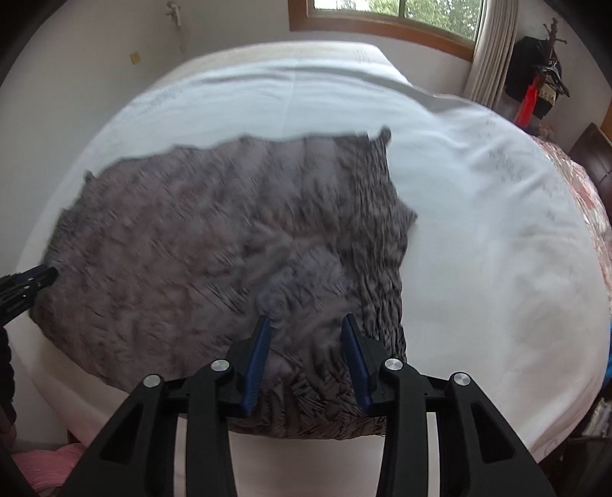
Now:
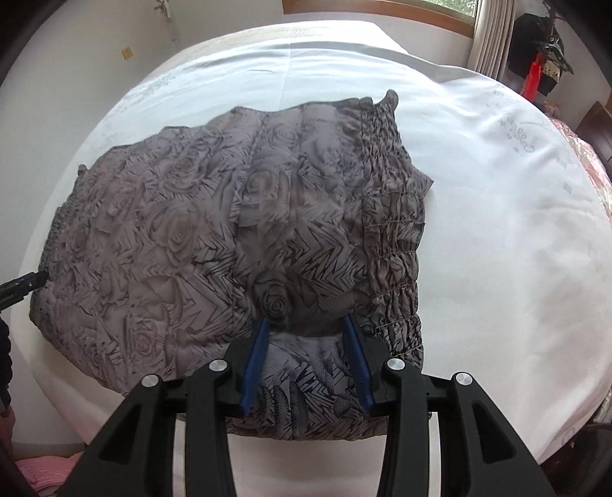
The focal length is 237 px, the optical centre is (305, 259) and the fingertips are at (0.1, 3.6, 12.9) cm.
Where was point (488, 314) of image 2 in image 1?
[465, 333]
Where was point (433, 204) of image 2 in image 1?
[417, 235]
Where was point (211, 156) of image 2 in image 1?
[224, 185]
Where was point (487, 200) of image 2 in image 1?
[470, 229]
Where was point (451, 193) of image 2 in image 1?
[435, 224]
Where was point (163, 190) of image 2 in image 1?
[180, 210]
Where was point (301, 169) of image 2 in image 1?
[303, 204]
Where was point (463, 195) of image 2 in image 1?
[447, 225]
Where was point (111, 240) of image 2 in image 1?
[127, 250]
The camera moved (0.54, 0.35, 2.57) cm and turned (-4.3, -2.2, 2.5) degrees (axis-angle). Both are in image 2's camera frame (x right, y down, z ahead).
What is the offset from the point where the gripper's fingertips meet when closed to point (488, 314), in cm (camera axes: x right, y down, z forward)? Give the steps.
Match in image 1: (465, 333)
Lens distortion: too large to triangulate
Estimated depth ≈ 15.3 cm
Right of the camera ≈ 15.6 cm
Down from the camera ≈ 4.7 cm
Offset = (right, down, depth) - fingertips = (15.6, 4.7, 15.3) - (0.1, 3.6, 12.9) = (15.5, 1.1, 2.4) cm
Is that point where the fingertips would close? no
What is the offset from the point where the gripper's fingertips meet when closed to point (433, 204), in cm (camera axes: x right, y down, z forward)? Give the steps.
Match in image 1: (417, 235)
Lens distortion: too large to triangulate
Estimated depth ≈ 19.5 cm
Right of the camera ≈ 12.1 cm
Down from the camera ≈ -5.2 cm
Offset = (right, down, depth) - fingertips = (12.1, -5.2, 19.5) - (0.1, 3.6, 12.9) = (12.0, -8.8, 6.6) cm
Is that point where the fingertips would close? no
